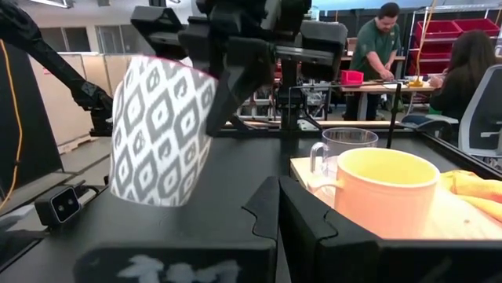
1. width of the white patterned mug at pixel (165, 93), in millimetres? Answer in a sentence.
The width across the white patterned mug at pixel (165, 93) works out to 72 millimetres.
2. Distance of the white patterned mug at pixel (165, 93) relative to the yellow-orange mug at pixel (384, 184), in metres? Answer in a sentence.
The yellow-orange mug at pixel (384, 184) and the white patterned mug at pixel (165, 93) are 0.184 metres apart.
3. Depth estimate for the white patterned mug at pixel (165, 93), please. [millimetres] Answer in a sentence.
From the viewpoint of this photo, the white patterned mug at pixel (165, 93) is 181 millimetres away.
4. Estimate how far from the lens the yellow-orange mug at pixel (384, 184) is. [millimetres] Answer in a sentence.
The distance from the camera to the yellow-orange mug at pixel (384, 184) is 203 millimetres.
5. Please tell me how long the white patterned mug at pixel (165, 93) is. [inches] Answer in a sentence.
The estimate for the length of the white patterned mug at pixel (165, 93) is 4.3 inches.
